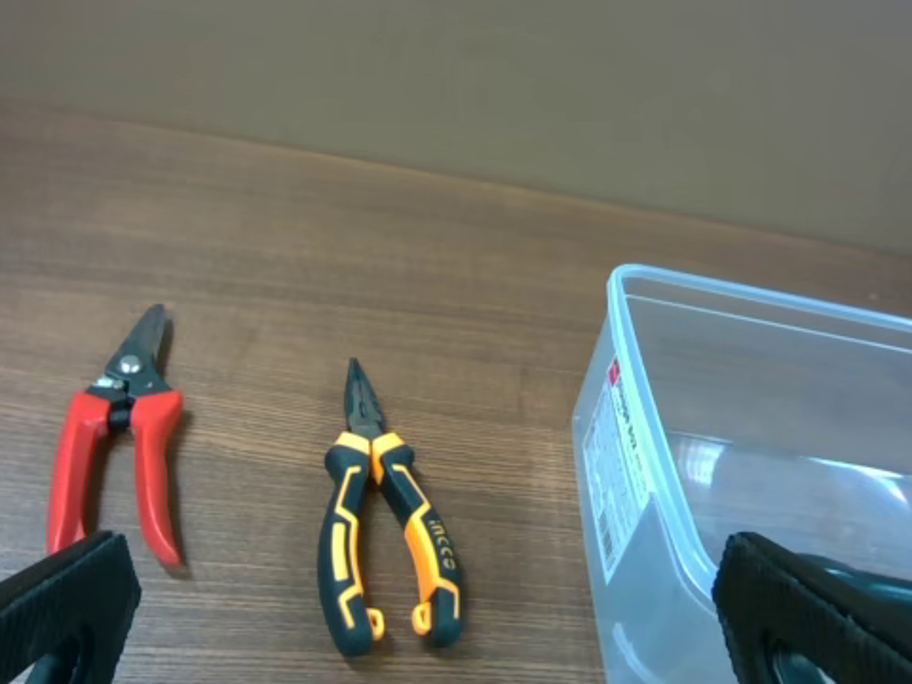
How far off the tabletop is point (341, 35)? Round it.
10 centimeters

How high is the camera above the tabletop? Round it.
24 centimeters

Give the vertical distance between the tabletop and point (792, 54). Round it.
16 centimeters

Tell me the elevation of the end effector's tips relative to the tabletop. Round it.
16 centimeters

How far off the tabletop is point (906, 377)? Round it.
7 centimeters

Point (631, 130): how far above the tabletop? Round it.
7 centimeters

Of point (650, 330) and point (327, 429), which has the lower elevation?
point (327, 429)

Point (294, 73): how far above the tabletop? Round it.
7 centimeters

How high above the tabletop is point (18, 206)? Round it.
0 centimeters

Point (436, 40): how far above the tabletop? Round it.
12 centimeters

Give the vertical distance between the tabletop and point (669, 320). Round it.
8 centimeters

